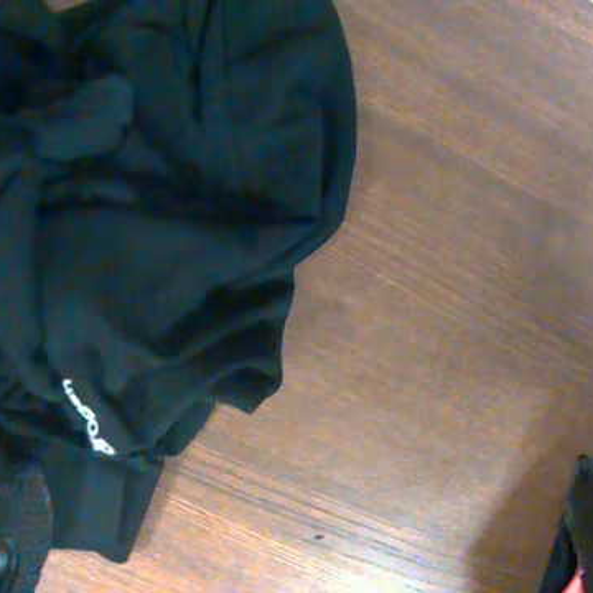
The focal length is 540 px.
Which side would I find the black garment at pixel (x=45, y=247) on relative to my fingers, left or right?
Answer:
left
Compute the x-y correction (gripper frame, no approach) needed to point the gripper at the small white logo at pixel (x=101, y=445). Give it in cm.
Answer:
left 10.9 cm and down 11.7 cm
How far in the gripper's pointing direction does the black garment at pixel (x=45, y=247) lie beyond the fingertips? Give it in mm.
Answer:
about 151 mm
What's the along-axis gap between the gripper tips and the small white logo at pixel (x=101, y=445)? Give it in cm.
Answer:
about 14.1 cm
